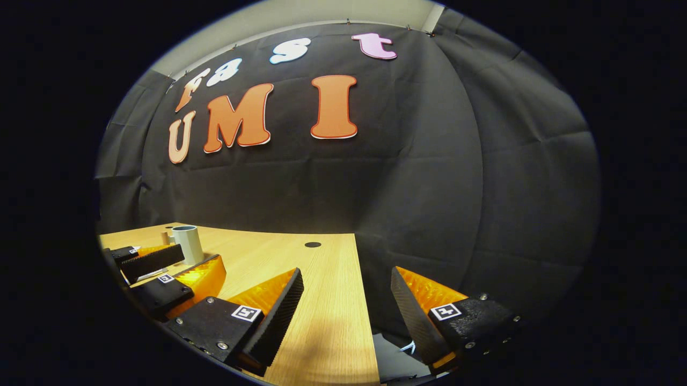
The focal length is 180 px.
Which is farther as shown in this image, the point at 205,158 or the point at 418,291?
the point at 205,158

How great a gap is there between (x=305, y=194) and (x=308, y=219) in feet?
0.369

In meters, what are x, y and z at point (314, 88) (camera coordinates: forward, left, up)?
(0.512, 0.112, 0.463)

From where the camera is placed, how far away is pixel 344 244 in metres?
0.541

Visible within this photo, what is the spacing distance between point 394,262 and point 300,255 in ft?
1.140

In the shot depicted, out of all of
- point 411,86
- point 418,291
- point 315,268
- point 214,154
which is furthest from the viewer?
point 214,154

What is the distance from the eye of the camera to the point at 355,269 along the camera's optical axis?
35.5 cm

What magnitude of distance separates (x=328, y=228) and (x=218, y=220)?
54.6 cm

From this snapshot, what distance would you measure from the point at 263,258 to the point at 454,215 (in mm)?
565

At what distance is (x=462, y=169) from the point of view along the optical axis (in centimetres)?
42.8

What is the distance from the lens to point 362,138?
1.852 feet

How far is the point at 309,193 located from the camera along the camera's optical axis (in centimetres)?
63.1

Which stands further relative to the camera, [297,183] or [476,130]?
[297,183]

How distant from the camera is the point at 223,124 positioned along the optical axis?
21.28 inches

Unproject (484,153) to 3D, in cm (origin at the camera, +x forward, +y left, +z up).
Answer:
(37.9, -42.9, 15.6)

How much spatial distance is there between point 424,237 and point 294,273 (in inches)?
19.23

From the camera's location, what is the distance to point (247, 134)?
560 millimetres

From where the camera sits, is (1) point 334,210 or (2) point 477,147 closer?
(2) point 477,147

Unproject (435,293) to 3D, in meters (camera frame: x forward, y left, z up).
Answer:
(0.090, -0.063, -0.075)

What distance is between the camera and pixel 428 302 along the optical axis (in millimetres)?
81

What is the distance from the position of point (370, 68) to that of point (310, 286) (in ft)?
2.630

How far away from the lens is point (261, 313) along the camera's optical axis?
0.214 feet

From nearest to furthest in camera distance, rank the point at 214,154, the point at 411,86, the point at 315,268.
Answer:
the point at 315,268, the point at 411,86, the point at 214,154
